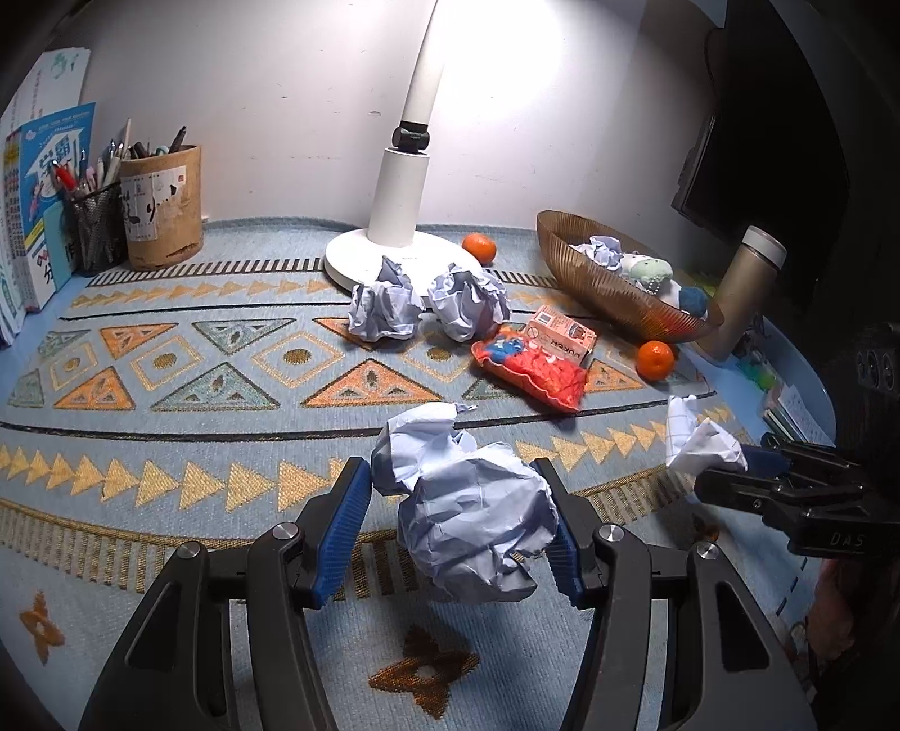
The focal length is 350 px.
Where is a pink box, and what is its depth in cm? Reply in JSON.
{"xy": [563, 338], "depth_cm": 27.6}
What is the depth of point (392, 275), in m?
0.24
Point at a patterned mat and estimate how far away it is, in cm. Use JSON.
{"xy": [169, 405], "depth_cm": 15.9}
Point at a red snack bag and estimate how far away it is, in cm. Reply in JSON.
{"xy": [535, 369], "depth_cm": 23.2}
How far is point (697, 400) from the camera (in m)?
0.30
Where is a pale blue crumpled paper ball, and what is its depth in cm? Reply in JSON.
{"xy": [467, 506], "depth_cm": 9.0}
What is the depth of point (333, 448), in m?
0.17
